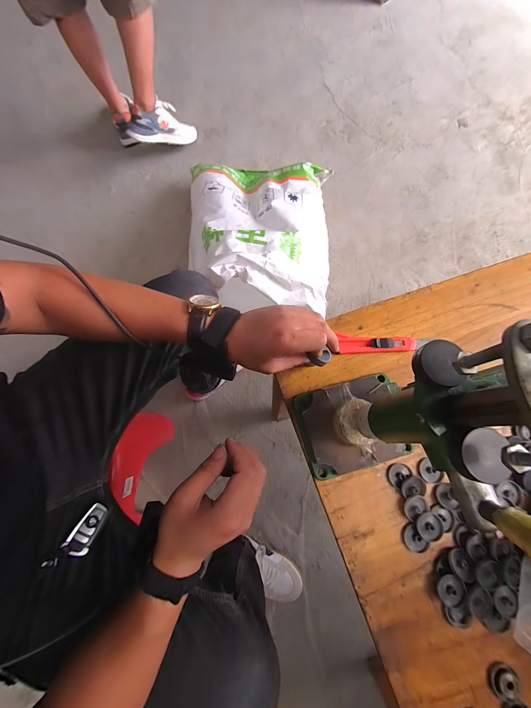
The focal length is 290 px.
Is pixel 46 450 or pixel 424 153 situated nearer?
pixel 46 450

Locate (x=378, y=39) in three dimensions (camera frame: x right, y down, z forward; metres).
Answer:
(0.576, -1.597, 1.467)

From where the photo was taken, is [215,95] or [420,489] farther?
[215,95]

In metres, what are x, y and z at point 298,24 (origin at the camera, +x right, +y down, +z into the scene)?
(0.166, -1.672, 1.469)

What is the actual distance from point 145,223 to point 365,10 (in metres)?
1.693

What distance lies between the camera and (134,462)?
70.6 cm

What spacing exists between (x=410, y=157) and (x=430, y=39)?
80.8 cm

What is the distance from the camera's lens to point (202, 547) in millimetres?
276

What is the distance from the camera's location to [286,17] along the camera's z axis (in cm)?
147.3

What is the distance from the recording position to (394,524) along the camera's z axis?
37.9cm

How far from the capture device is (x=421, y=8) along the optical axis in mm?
1514

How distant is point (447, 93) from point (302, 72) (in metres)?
0.681

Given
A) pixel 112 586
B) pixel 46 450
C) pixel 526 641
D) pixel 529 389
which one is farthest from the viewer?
pixel 46 450

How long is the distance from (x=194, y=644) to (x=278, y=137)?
62.49 inches

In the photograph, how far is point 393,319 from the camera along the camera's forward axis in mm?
467

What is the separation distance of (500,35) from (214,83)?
150.6 cm

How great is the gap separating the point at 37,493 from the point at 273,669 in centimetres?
40.5

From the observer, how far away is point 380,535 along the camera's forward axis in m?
0.375

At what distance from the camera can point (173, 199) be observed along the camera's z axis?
1.123 meters

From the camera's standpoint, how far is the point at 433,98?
52.33 inches

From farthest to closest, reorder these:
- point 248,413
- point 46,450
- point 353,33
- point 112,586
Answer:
1. point 353,33
2. point 248,413
3. point 46,450
4. point 112,586

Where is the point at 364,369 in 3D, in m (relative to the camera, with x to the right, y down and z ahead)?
(0.151, 0.024, 0.439)

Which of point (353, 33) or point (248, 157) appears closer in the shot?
point (248, 157)
